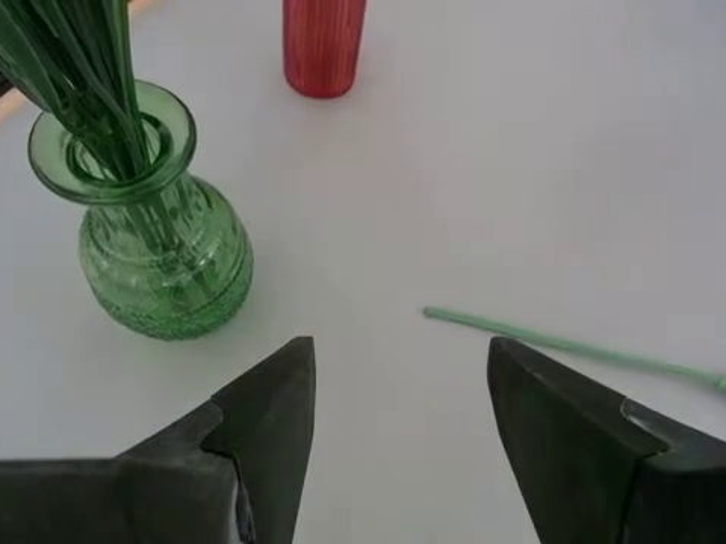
[request] Which direction, right or left as seen in the image, should the red vase at 316,61 be nudged to get it farther from the green vase at 165,248?
[reply] Right.
[request] Using a depth slice that isolates whichever of the red vase at 316,61 and the green vase at 165,248 is nearer, would the slice exclude the green vase at 165,248?
[reply] No.
[request] If you walked around to the far side and faced the camera, would the red vase at 316,61 be on your left or right relative to the green vase at 165,248?
[reply] Left.
[request] If a fog effect that thickens with distance were added to this image, which of the red vase at 316,61 or the green vase at 165,248 would stay more clearly visible?
[reply] The green vase.
